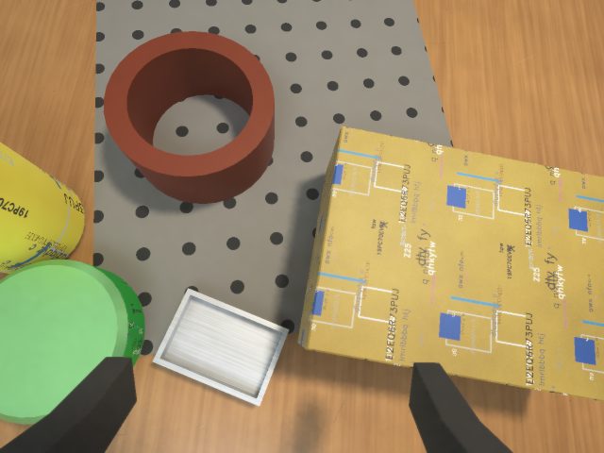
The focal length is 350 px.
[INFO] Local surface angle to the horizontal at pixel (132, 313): 90 degrees
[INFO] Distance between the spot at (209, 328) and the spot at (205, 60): 177 mm
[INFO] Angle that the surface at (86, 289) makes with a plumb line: 90 degrees
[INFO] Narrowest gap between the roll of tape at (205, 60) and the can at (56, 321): 62 mm
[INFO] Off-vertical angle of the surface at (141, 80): 0 degrees
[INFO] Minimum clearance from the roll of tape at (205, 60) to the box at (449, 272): 42 mm
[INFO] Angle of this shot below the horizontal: 74 degrees
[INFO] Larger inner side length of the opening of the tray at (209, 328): 62 mm
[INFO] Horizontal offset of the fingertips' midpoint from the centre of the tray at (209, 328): 32 mm
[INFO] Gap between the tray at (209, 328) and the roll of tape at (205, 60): 60 mm
